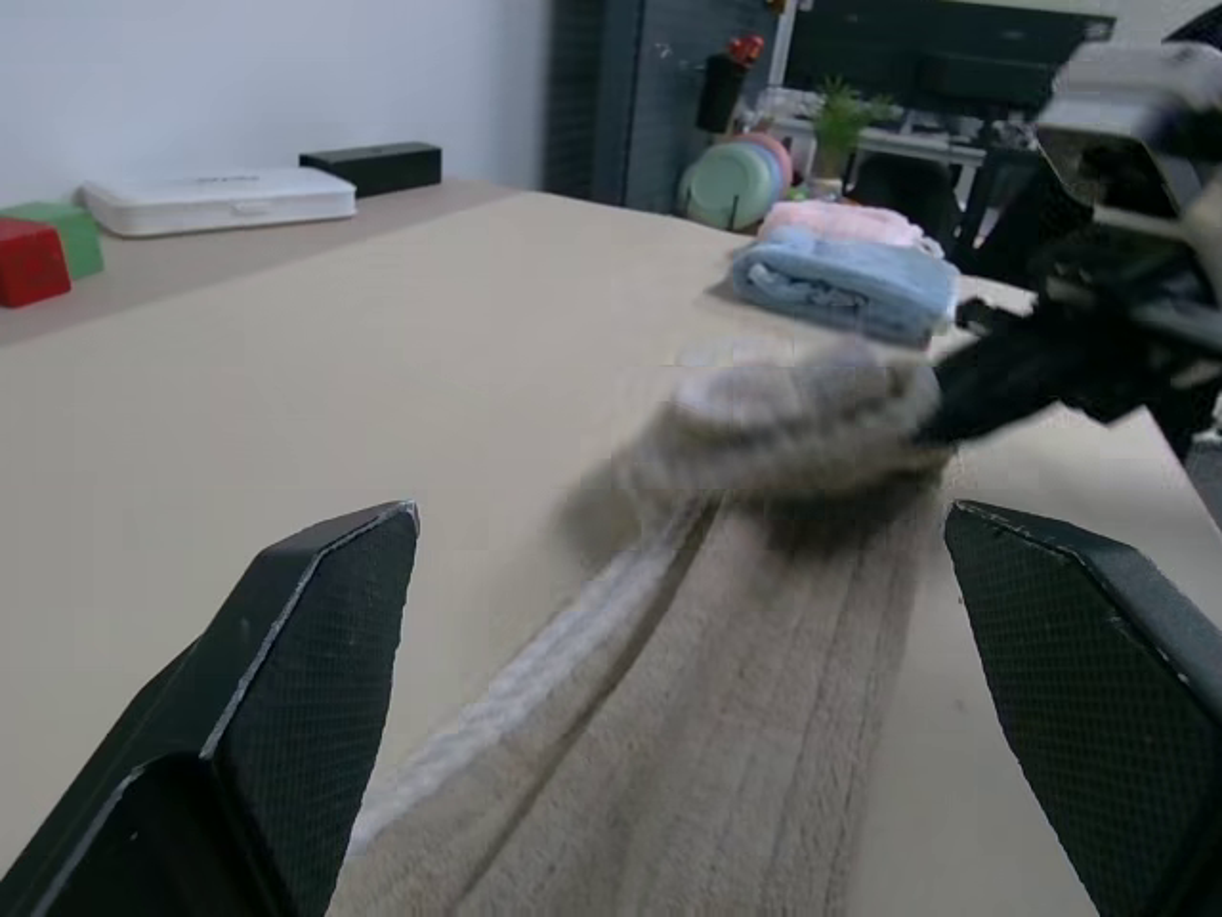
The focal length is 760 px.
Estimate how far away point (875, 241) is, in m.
0.659
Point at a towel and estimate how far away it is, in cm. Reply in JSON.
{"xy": [892, 295], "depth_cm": 53.6}
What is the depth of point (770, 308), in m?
0.582
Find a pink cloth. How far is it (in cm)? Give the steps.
Pixel: (833, 220)
Endpoints: (765, 218), (920, 228)
Size in pixels = √((920 - 765)² + (228 - 218)²) = 155 px
True size ≈ 14.3 cm
Depth = focal length × true size / size in pixels = 760 × 14.3 / 155 = 70.1 cm
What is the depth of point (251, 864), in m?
0.060
